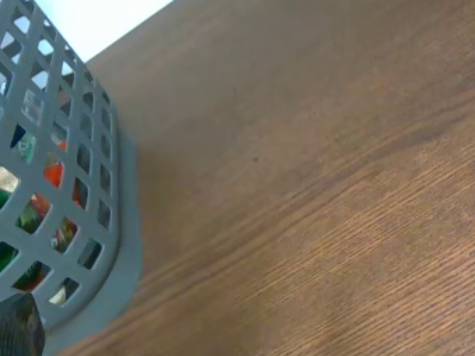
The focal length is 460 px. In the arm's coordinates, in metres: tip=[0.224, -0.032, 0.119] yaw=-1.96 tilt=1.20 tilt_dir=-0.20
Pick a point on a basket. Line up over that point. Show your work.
Basket: pixel (97, 222)
Going straight down, the gripper lands: below the picture
Gap right in the picture: about -0.164 m
Gap up in the picture: about 0.115 m
Picture right, in the arm's axes = (cos(yaw), sin(yaw)) = (cos(-1.96), sin(-1.96)) = (-0.379, -0.925)
Picture up, in the arm's axes = (-sin(yaw), cos(yaw)) = (0.925, -0.379)
Move = gap right * picture right + gap up * picture up = -0.164 * (-0.379, -0.925) + 0.115 * (0.925, -0.379) = (0.169, 0.108) m
Goal = tip + move = (0.224, -0.032) + (0.169, 0.108) = (0.393, 0.076) m
Distance to move = sqrt(0.169^2 + 0.108^2) = 0.201 m
Already lined up (within 0.02 m)? 0.201 >= 0.02, so no
